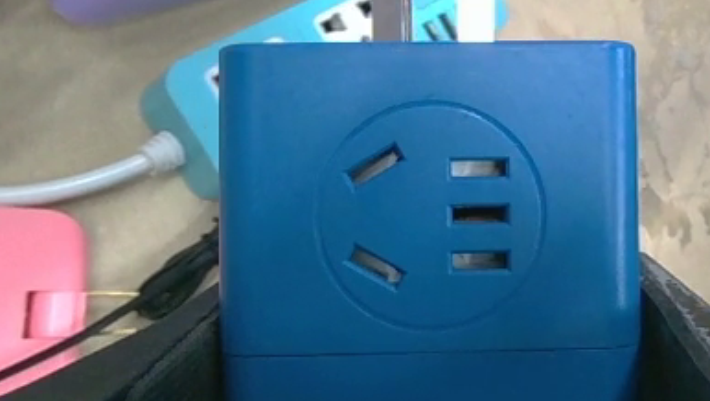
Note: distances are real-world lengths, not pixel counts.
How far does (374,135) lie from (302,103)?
0.011 meters

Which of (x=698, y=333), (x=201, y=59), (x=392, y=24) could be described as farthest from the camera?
(x=201, y=59)

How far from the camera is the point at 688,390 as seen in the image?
0.316 ft

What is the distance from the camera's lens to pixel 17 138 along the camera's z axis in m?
0.283

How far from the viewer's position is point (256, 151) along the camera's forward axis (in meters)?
0.111

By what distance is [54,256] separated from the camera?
0.268 m

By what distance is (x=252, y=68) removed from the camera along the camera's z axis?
0.110 m

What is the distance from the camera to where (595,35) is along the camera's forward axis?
424 millimetres

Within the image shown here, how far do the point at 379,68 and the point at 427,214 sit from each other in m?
0.021

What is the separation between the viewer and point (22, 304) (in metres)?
0.262

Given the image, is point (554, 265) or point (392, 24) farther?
point (392, 24)

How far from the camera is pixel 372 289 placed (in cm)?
11.1

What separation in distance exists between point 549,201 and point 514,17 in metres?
0.310

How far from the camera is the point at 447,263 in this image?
0.358 feet

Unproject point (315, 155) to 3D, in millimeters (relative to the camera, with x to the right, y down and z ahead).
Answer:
(-5, -6, 110)

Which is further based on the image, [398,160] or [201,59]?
[201,59]

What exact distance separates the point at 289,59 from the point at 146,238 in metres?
0.199

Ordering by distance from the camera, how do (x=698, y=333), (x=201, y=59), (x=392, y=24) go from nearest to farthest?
(x=698, y=333)
(x=392, y=24)
(x=201, y=59)

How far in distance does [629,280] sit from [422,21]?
0.788 feet

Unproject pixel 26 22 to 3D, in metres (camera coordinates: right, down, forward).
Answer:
(-0.111, -0.062, 0.289)

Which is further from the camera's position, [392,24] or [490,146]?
[392,24]

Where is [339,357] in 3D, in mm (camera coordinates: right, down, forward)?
(-2, 21, 112)

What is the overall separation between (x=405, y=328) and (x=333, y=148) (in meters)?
0.027
